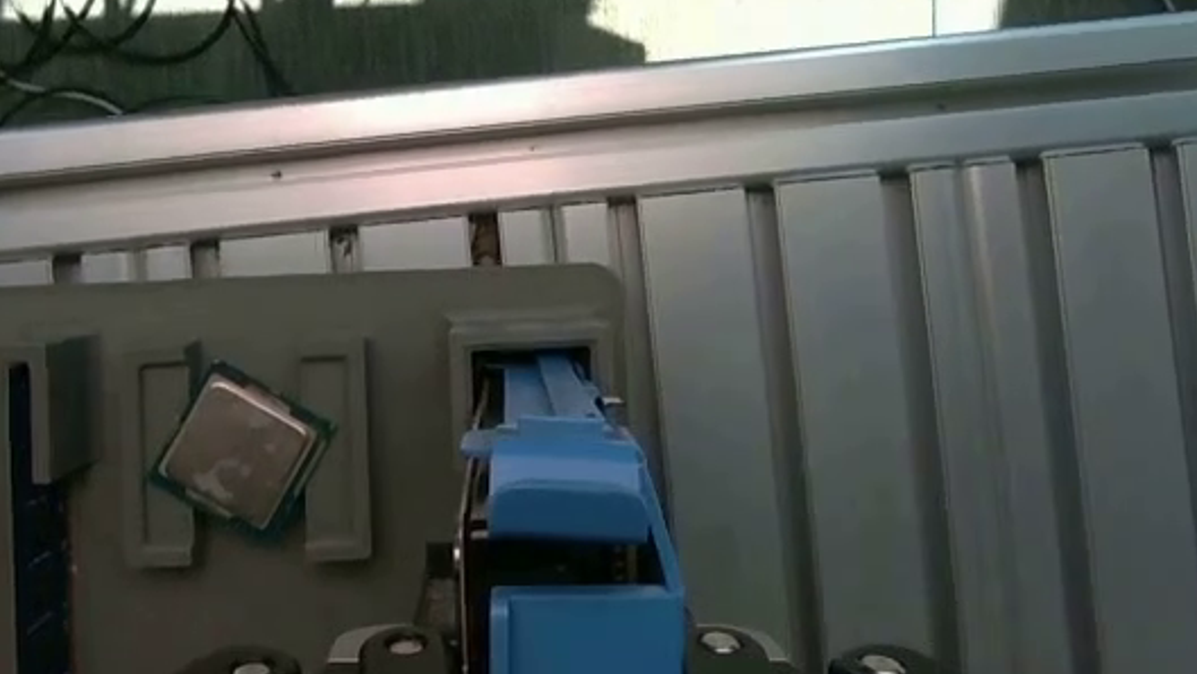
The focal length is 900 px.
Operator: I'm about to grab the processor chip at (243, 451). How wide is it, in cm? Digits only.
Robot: 3.5
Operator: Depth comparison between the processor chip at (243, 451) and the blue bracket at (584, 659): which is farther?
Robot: processor chip
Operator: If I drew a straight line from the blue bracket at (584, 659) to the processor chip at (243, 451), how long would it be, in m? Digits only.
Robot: 0.150
